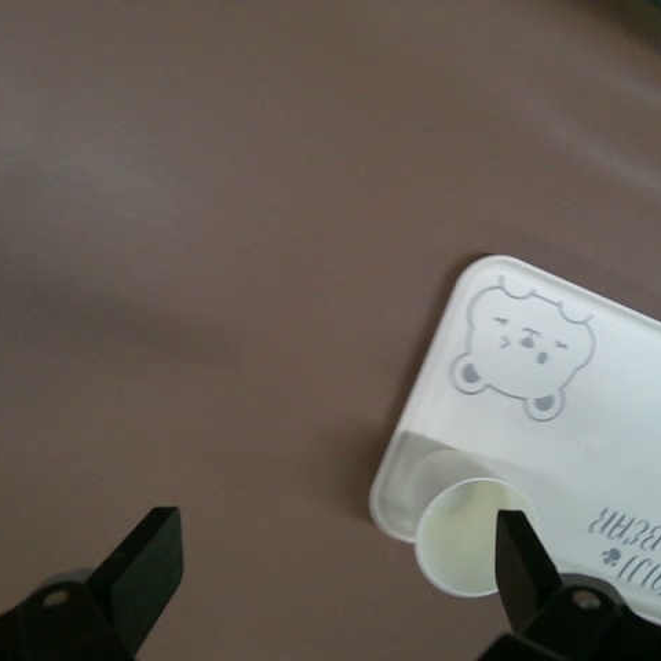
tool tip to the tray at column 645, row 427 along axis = 24.8 centimeters.
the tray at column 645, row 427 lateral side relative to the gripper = Right.
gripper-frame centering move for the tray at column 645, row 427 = 22.3 centimeters to the right and 3.1 centimeters down.
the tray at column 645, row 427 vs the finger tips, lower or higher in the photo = Higher.
